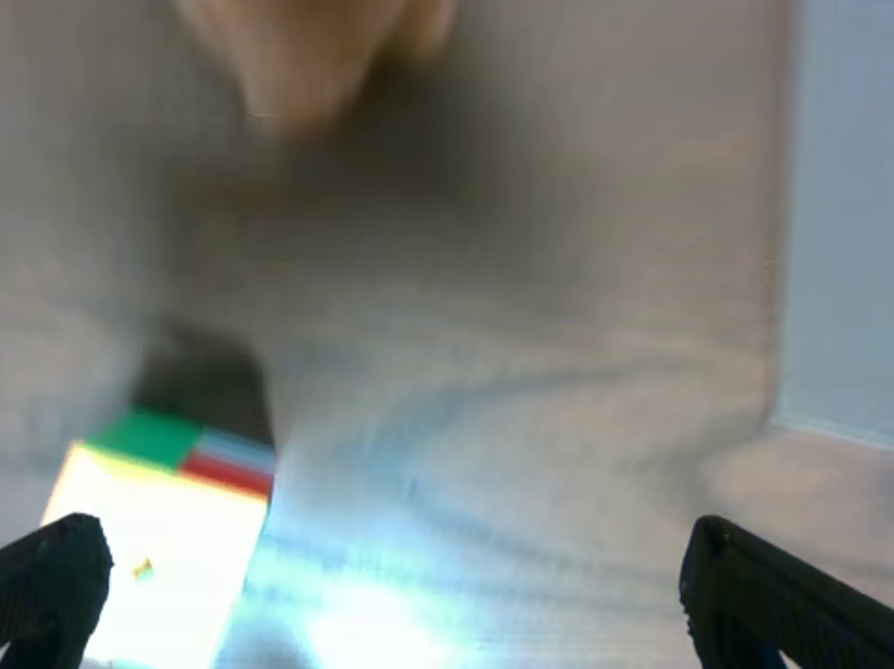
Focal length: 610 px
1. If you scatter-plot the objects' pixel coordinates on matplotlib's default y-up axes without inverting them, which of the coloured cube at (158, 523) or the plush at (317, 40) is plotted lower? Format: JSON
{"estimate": "the plush"}
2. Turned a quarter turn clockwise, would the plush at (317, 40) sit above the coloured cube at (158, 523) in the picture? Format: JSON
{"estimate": "no"}
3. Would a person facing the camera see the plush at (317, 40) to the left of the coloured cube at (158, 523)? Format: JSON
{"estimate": "yes"}
